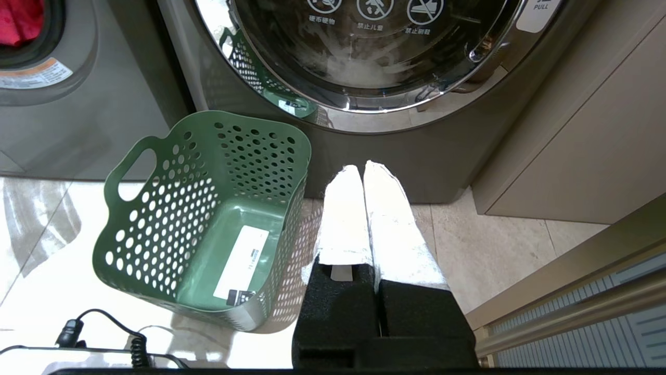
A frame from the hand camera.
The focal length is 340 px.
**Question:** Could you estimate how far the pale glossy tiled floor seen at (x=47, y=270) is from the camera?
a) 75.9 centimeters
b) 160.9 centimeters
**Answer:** a

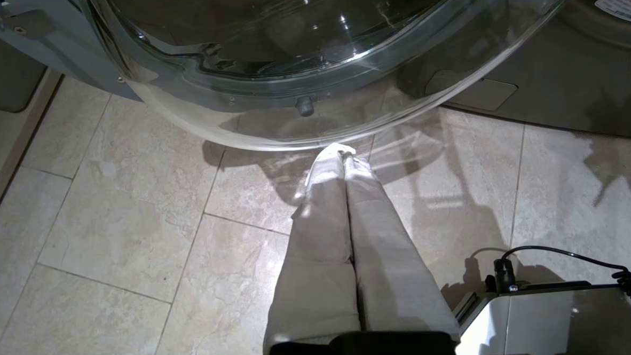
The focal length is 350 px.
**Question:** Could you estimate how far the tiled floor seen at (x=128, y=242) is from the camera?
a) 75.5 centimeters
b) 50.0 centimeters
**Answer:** a

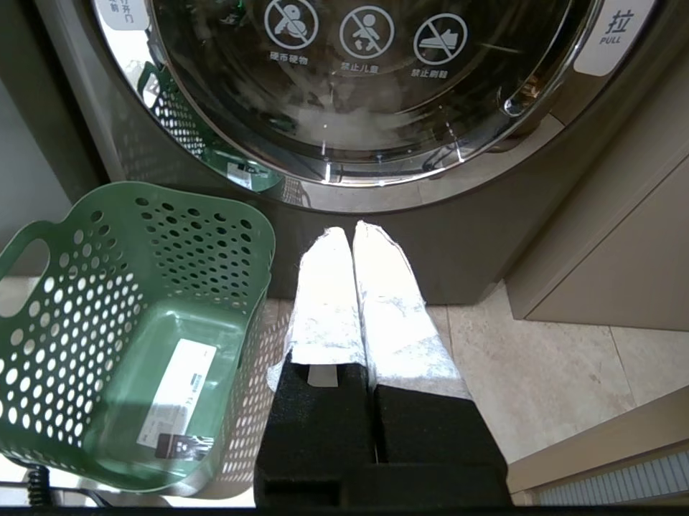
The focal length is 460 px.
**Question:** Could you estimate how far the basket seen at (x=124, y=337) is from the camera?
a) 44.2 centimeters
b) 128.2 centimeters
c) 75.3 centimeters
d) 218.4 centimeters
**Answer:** c

